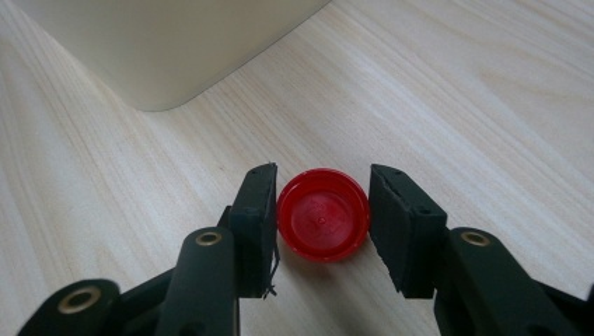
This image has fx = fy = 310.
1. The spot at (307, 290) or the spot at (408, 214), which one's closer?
The spot at (408, 214).
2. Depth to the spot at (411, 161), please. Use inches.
5in.
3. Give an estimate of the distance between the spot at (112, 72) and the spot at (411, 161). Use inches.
5in.
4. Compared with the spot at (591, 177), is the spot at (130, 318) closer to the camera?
Yes.
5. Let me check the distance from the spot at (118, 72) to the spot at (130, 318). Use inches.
4in.
